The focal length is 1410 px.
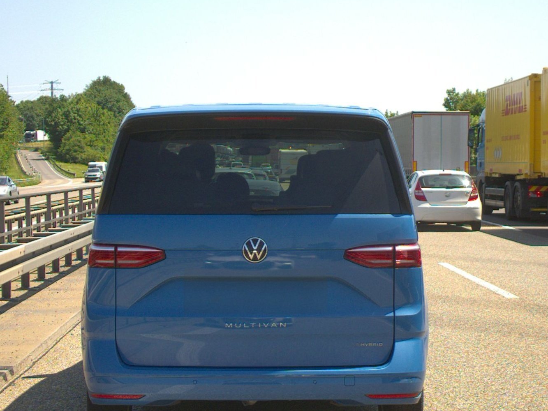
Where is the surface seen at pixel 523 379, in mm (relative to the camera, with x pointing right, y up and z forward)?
(1831, -1266, 10347)

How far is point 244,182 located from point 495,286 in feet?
37.1

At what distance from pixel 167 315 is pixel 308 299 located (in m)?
0.72

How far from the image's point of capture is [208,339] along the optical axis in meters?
7.19

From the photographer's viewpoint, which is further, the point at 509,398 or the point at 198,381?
the point at 509,398

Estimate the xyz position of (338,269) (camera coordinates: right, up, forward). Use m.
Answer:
(0.33, -0.33, 7.21)

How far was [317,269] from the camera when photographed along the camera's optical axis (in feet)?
23.7

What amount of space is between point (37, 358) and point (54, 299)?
479 cm

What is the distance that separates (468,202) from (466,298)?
17197 millimetres

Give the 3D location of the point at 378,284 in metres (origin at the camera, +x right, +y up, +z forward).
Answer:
(0.53, -0.40, 7.22)

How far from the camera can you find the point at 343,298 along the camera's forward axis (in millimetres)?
7228

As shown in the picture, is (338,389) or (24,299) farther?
(24,299)

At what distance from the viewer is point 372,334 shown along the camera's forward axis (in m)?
7.20

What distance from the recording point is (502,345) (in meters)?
12.3

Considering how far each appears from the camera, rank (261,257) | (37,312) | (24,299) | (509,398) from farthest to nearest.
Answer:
(24,299), (37,312), (509,398), (261,257)

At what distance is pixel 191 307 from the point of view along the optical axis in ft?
23.7

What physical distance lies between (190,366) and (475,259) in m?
16.8

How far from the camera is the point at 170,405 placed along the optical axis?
717 centimetres

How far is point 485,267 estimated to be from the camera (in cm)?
2171

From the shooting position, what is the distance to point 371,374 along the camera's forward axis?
721 centimetres

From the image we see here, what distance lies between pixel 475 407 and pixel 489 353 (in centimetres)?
280

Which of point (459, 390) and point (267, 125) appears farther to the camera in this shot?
point (459, 390)

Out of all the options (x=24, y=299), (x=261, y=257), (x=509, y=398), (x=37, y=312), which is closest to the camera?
(x=261, y=257)
